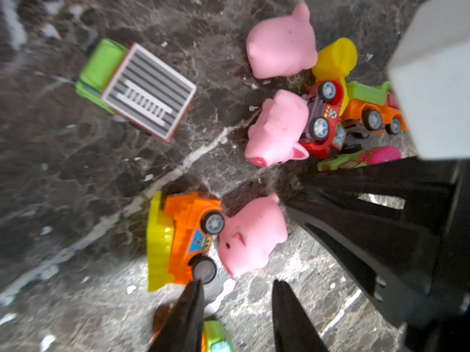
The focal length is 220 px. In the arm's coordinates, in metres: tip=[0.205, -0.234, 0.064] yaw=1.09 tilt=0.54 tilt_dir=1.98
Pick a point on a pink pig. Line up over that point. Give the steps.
Pink pig: pixel (251, 234)
Spot straight below the gripper: (218, 258)
Error right in the image ≈ 0.017 m
Error up in the image ≈ 0.013 m
Image right, in the arm's axes = (cos(yaw), sin(yaw)) = (cos(1.09), sin(1.09)) = (0.462, 0.887)
Image up, in the arm's axes = (-sin(yaw), cos(yaw)) = (-0.887, 0.462)
Move = error right × image right + error up × image up = 0.017 × (0.462, 0.887) + 0.013 × (-0.887, 0.462) = (-0.004, 0.021) m
New position = tip + move = (0.205, -0.234) + (-0.004, 0.021) = (0.201, -0.213) m
Length of the move = √((-0.004)² + 0.021²) = 0.021 m
Lined up already (within 0.02 m)? 0.021 ≥ 0.02, so no
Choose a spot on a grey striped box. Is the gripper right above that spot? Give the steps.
Grey striped box: pixel (147, 93)
Spot straight below the gripper: (218, 258)
Error right in the image ≈ -0.034 m
Error up in the image ≈ 0.078 m
Image right, in the arm's axes = (cos(yaw), sin(yaw)) = (cos(1.09), sin(1.09)) = (0.462, 0.887)
Image up, in the arm's axes = (-sin(yaw), cos(yaw)) = (-0.887, 0.462)
Move = error right × image right + error up × image up = -0.034 × (0.462, 0.887) + 0.078 × (-0.887, 0.462) = (-0.085, 0.006) m
New position = tip + move = (0.205, -0.234) + (-0.085, 0.006) = (0.120, -0.228) m
Length of the move = √((-0.085)² + 0.006²) = 0.085 m
Lined up (within 0.02 m)? 0.085 ≥ 0.02, so no
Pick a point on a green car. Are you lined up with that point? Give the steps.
Green car: pixel (109, 53)
Spot straight below the gripper: (218, 258)
Error right in the image ≈ -0.049 m
Error up in the image ≈ 0.094 m
Image right, in the arm's axes = (cos(yaw), sin(yaw)) = (cos(1.09), sin(1.09)) = (0.462, 0.887)
Image up, in the arm's axes = (-sin(yaw), cos(yaw)) = (-0.887, 0.462)
Move = error right × image right + error up × image up = -0.049 × (0.462, 0.887) + 0.094 × (-0.887, 0.462) = (-0.106, 0.000) m
New position = tip + move = (0.205, -0.234) + (-0.106, 0.000) = (0.099, -0.234) m
Length of the move = √((-0.106)² + 0.000²) = 0.106 m
Lined up (within 0.02 m)? 0.106 ≥ 0.02, so no
